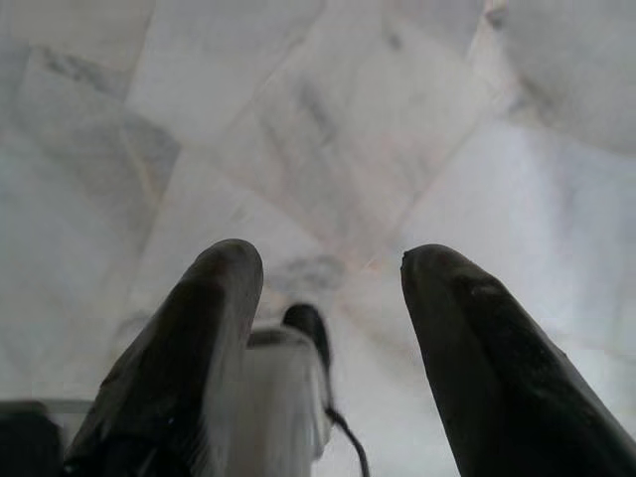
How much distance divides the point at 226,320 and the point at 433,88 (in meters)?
0.647

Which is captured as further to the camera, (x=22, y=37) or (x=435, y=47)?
(x=22, y=37)

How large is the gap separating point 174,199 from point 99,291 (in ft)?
0.673

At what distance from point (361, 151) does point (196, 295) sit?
598 millimetres

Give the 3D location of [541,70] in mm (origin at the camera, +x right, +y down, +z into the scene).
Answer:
(347, -249, 622)

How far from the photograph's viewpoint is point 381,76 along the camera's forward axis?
0.643 metres

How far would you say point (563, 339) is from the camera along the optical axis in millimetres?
622

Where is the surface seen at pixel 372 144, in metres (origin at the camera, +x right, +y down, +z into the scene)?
(0.088, -0.138, 0.643)

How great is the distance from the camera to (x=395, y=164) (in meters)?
0.639

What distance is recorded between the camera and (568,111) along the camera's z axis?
61.7 cm

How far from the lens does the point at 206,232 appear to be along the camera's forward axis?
2.179 feet

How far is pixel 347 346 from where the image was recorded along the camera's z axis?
0.639m

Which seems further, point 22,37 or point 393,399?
point 22,37

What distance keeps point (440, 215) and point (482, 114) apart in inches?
6.67

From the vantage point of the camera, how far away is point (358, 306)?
638 millimetres

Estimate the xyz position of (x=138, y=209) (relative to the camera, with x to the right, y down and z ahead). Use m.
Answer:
(-0.301, -0.037, 0.680)

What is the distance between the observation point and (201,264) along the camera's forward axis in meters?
0.081

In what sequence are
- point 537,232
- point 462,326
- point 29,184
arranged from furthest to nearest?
point 29,184 → point 537,232 → point 462,326

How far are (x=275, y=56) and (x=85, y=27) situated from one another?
36.8 cm

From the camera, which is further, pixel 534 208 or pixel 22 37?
pixel 22 37

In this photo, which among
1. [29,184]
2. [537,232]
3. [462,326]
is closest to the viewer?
[462,326]

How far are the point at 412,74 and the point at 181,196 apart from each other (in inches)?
16.71

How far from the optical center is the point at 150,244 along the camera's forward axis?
2.211 feet
